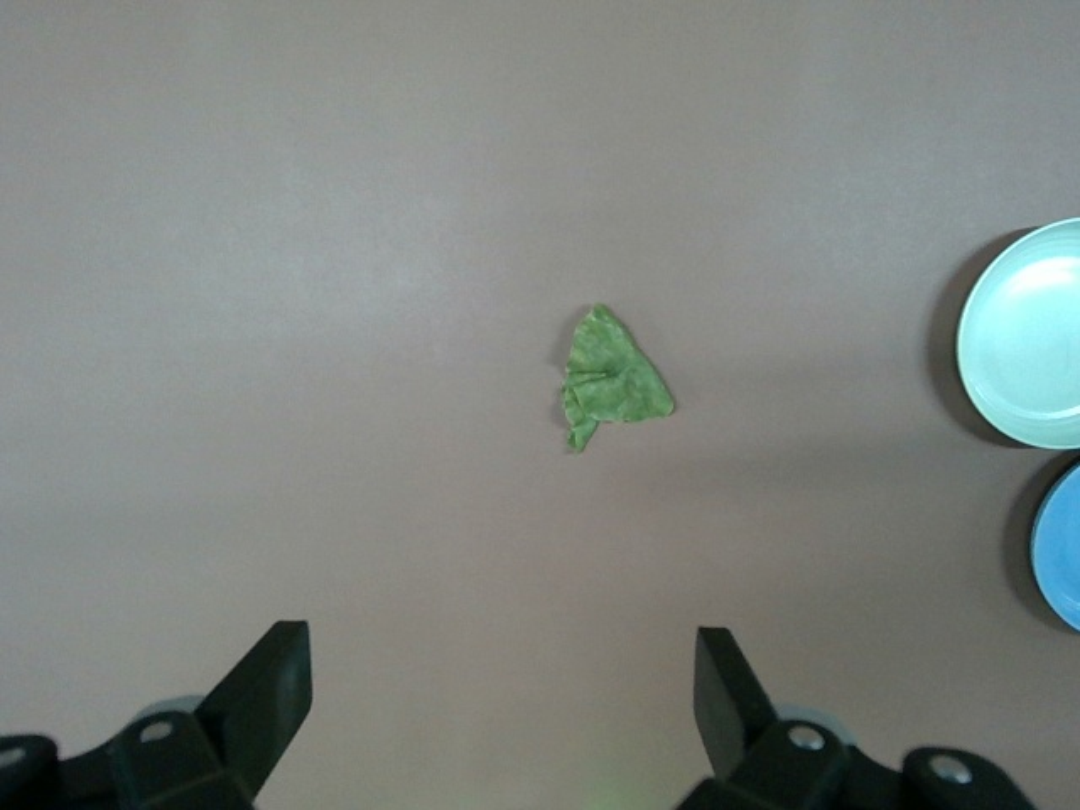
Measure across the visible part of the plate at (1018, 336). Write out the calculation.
Real size ≈ 17.2 cm
Edge pixels: (1018, 240), (1018, 439)
Size in pixels = 439 − 240 = 199 px
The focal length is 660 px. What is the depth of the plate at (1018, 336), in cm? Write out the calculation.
Distance = focal length × real size / size in pixels = 660 × 17.2 / 199 = 57.0 cm
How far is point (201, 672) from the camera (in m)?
0.65
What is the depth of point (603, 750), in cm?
65.4
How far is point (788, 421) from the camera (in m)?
0.60
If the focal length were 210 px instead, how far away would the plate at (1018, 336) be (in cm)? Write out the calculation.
Distance = focal length × real size / size in pixels = 210 × 17.2 / 199 = 18.2 cm
